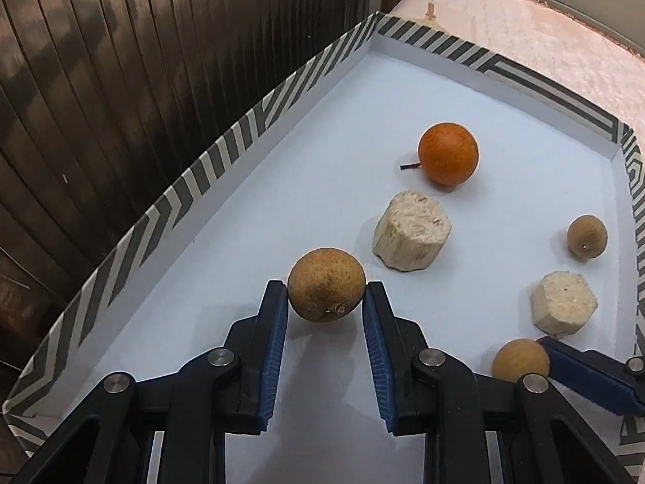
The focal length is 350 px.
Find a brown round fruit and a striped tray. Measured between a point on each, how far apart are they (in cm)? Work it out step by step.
Brown round fruit: pixel (326, 284), depth ~ 11.2 cm
Striped tray: pixel (557, 158), depth ~ 20.1 cm
Difference in the image plane ~ 17.4 cm
Depth difference = 20.1 - 11.2 = 8.9 cm
Straight-line distance = sqrt(difference in the image plane**2 + depth difference**2) = sqrt(17.4**2 + 8.9**2) = 19.5 cm
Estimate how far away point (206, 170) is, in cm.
14.6
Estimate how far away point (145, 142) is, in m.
0.272
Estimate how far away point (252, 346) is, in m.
0.086
